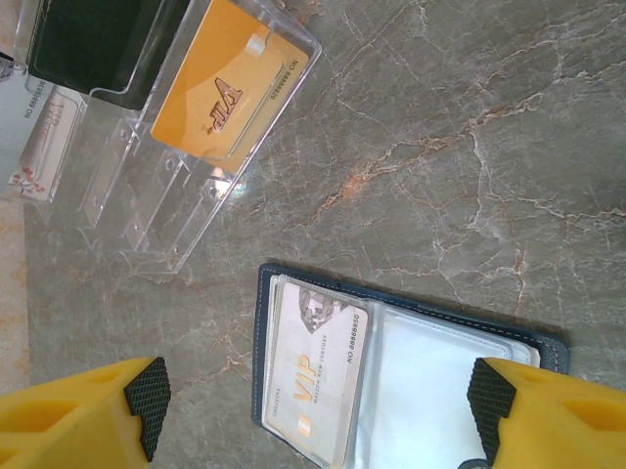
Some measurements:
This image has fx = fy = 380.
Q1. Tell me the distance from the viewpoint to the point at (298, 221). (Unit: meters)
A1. 0.217 m

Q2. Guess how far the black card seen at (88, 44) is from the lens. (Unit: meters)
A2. 0.197 m

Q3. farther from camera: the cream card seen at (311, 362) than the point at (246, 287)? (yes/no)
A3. No

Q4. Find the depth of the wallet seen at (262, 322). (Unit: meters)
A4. 0.231 m

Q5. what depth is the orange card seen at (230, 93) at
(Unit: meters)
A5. 0.207 m

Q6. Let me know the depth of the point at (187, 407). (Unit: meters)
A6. 0.296 m

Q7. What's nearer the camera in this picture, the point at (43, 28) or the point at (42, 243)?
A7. The point at (43, 28)

